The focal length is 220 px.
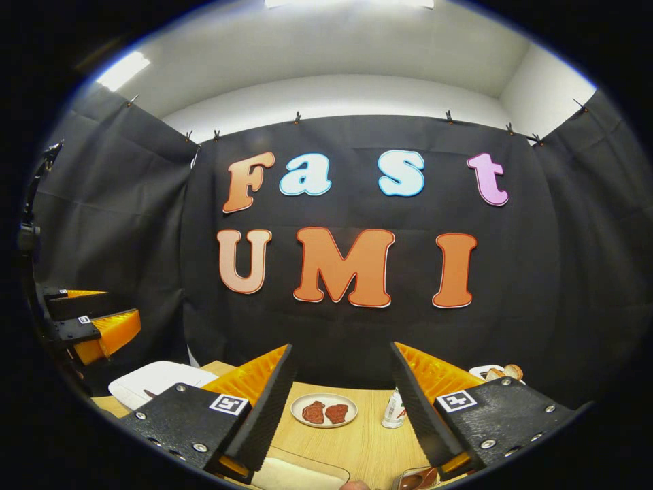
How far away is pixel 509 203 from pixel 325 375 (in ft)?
3.740

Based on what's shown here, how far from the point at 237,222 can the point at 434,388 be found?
1002 millimetres

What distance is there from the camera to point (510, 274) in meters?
0.638

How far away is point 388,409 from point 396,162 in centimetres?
97.8

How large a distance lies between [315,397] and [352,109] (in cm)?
146.7

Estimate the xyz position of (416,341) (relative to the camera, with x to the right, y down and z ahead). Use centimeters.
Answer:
(33.1, 40.5, 69.0)

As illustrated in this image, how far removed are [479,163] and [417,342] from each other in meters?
0.897

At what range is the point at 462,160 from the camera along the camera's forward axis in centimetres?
75.5

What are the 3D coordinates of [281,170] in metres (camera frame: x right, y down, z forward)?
(-0.208, -0.384, 0.930)

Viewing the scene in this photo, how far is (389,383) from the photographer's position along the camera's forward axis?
0.680 meters

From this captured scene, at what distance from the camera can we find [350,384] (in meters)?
0.717

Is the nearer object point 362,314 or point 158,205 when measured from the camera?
point 362,314

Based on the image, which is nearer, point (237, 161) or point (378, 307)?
point (378, 307)

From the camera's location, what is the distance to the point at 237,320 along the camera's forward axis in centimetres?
87.6

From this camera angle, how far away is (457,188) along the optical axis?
74.4 centimetres

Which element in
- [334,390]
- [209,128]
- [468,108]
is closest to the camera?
[334,390]

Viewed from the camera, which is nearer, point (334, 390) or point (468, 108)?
point (334, 390)

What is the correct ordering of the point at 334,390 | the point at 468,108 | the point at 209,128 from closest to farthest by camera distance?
the point at 334,390 < the point at 468,108 < the point at 209,128

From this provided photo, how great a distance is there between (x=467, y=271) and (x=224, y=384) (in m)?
0.837

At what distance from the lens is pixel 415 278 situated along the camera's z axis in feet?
2.397

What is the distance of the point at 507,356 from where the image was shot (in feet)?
1.859

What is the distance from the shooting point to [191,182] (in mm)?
1051

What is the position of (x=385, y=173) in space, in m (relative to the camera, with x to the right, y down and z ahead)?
(0.234, -0.331, 0.819)
